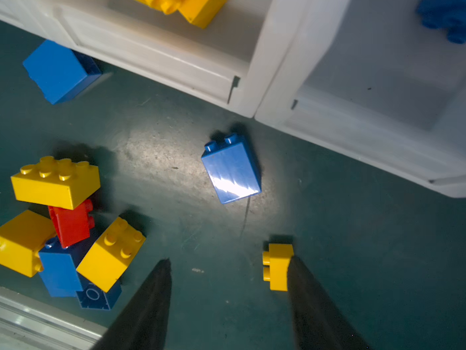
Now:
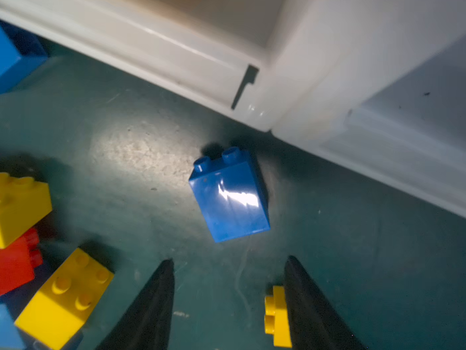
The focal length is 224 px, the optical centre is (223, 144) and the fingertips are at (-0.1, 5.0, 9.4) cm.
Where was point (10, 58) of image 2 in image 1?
[80, 76]
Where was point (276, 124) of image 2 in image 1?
[255, 112]
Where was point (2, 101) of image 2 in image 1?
[68, 106]
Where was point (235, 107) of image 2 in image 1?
[229, 102]
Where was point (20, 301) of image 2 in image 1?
[80, 252]
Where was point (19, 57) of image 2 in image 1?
[86, 75]
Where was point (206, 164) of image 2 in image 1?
[213, 145]
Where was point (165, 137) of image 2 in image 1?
[183, 128]
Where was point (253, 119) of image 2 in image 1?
[241, 110]
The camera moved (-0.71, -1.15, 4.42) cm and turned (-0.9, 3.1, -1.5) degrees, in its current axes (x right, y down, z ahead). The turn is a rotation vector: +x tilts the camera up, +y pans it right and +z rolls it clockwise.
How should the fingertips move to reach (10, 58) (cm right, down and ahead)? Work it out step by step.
In image 1: (80, 76)
Lens distortion: small
With the camera's turn undone = (80, 76) rotated by (0.9, -3.1, 1.5) degrees = (63, 65)
Disparity in x = 63 − 10 = 53 px
Pixels from centre = 63 − 223 = -160 px
Depth = (focal length × move right − pixels from centre × move ahead) / disparity = (224 × (-0.71) − (-160) × 4.42) / 53 = (-159.04 − (-707.2)) / 53 = 548.16 / 53 = 10.3 cm
Right of the camera ≈ -9.8 cm
Down from the camera ≈ -3.7 cm
From the fingertips = (right, down, depth) − fingertips = (-9.8, -3.7, 10.3) − (-0.1, 5.0, 9.4) = (-9.7, -8.7, 0.9) cm
Is that point where the fingertips would close? no
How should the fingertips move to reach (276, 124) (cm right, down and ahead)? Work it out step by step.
In image 1: (255, 112)
Lens distortion: small
With the camera's turn undone = (255, 112) rotated by (0.9, -3.1, 1.5) degrees = (244, 109)
Disparity in x = 244 − 276 = -32 px
Pixels from centre = 244 − 223 = 21 px
Depth = (focal length × move right − pixels from centre × move ahead) / disparity = (224 × (-0.71) − 21 × 4.42) / (-32) = (-159.04 − 92.82) / (-32) = -251.86 / (-32) = 7.9 cm
Right of the camera = (x − centre x) × depth / focal length = (276 − 223) × 7.9 / 224 = 1.9 cm
Down from the camera = (y − centre y) × depth / focal length = (124 − 144) × 7.9 / 224 = -0.7 cm
From the fingertips = (right, down, depth) − fingertips = (1.9, -0.7, 7.9) − (-0.1, 5.0, 9.4) = (2.0, -5.7, -1.5) cm
Is that point where the fingertips would close? no
